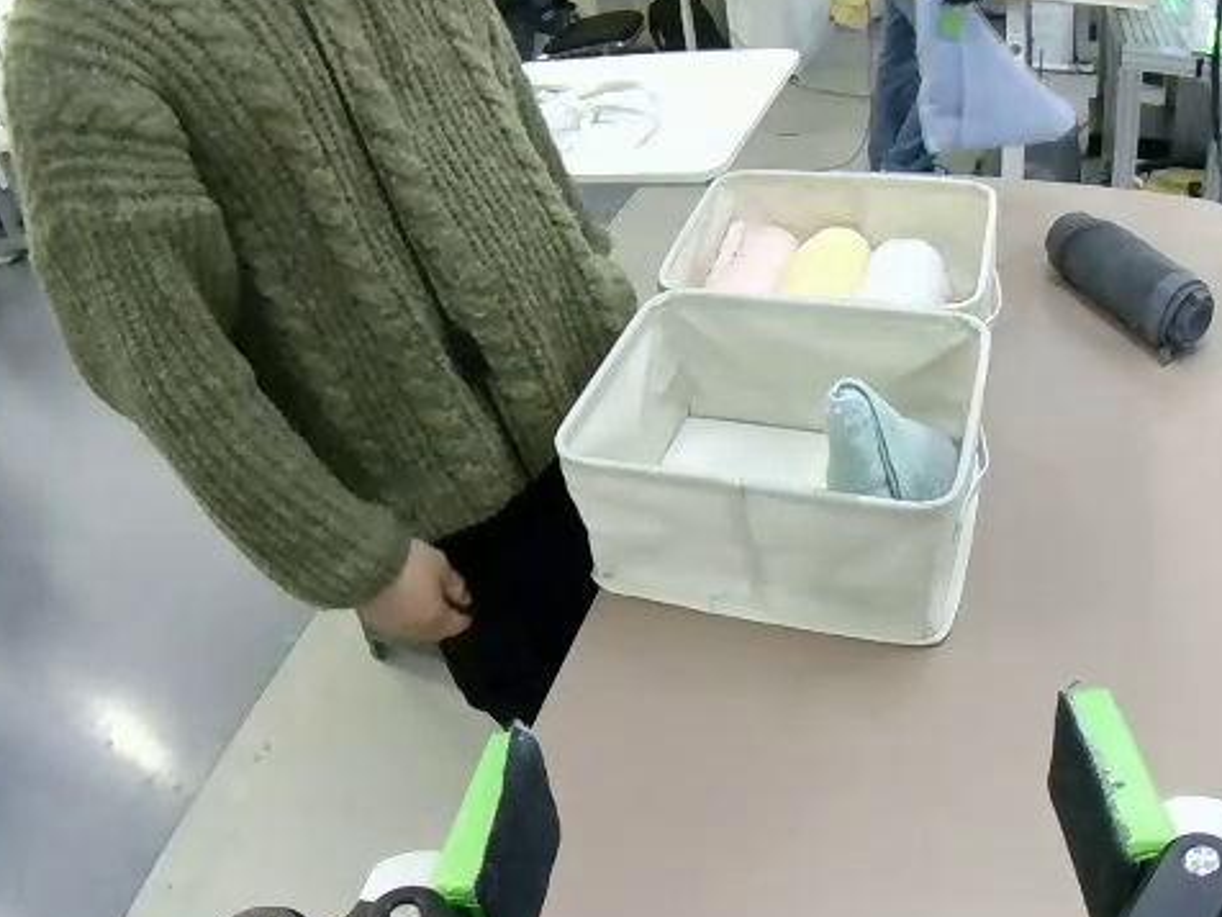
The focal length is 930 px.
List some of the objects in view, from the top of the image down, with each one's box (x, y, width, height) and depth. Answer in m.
white table: [526, 49, 272, 136], 1.451 m
white fabric storage bin: [660, 172, 341, 152], 0.872 m
dark gray rolled towel: [1047, 213, 167, 149], 0.839 m
pink rolled towel: [706, 221, 92, 74], 0.895 m
yellow rolled towel: [778, 229, 92, 69], 0.873 m
white rolled towel: [855, 239, 95, 69], 0.842 m
white fabric storage bin: [557, 290, 434, 355], 0.804 m

